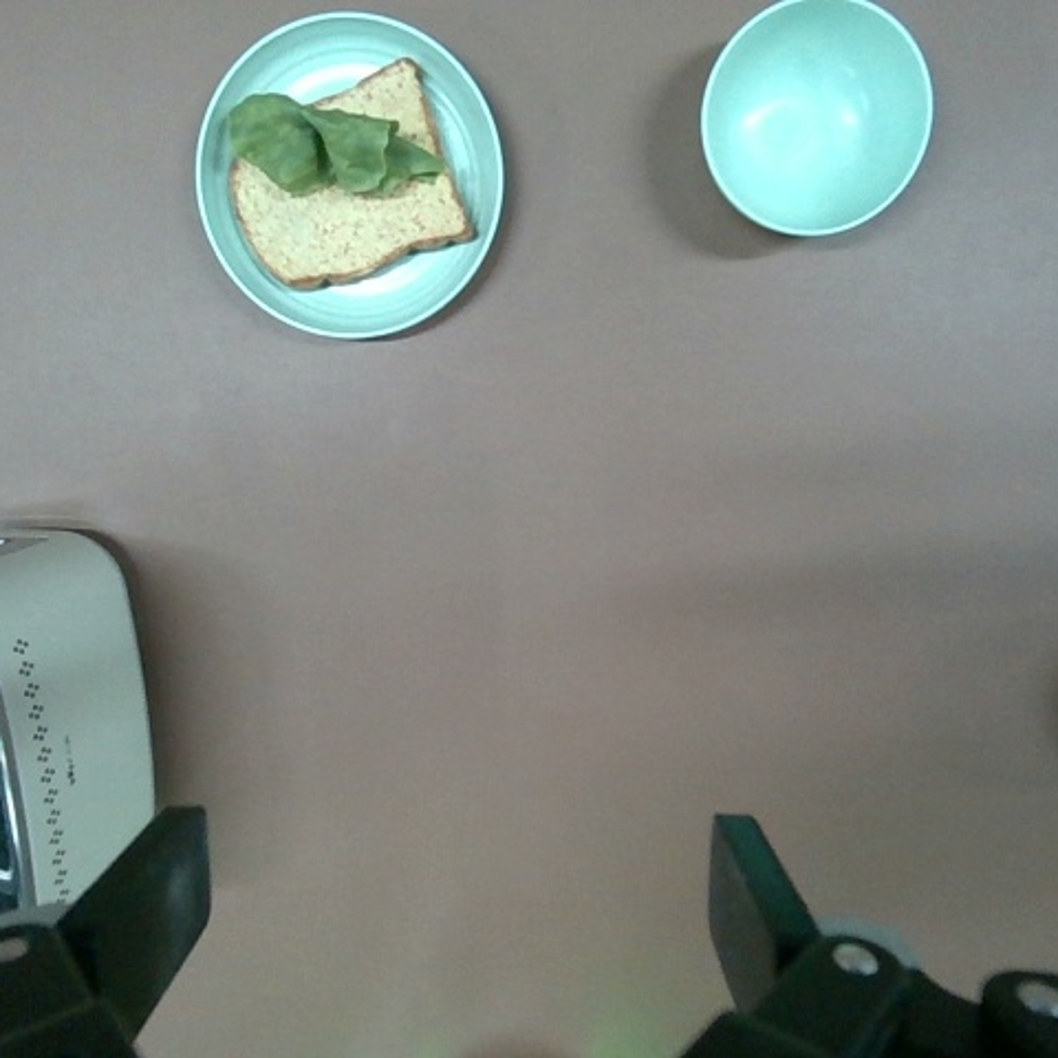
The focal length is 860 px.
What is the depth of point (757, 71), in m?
0.53
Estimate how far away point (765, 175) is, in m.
0.55
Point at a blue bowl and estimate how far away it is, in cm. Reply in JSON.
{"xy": [818, 100], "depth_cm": 54.0}
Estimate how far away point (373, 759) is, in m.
0.65
